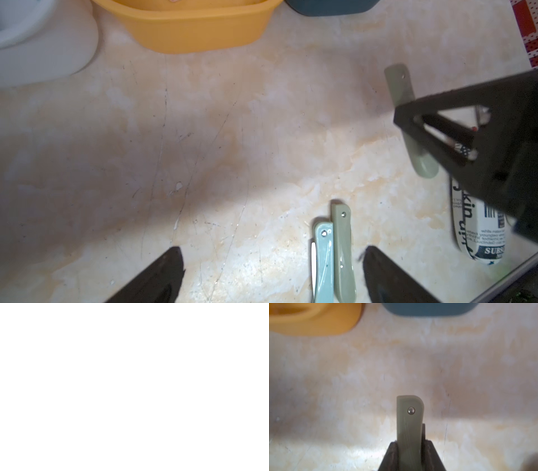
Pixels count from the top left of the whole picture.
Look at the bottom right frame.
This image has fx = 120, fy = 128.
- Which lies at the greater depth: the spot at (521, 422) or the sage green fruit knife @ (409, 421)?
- The spot at (521, 422).
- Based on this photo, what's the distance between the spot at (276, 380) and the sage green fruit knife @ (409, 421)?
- Around 9.0 in.
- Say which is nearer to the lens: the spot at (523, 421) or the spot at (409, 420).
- The spot at (409, 420).
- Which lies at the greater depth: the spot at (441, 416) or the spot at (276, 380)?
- The spot at (276, 380).
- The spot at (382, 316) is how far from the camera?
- Around 6.9 in.
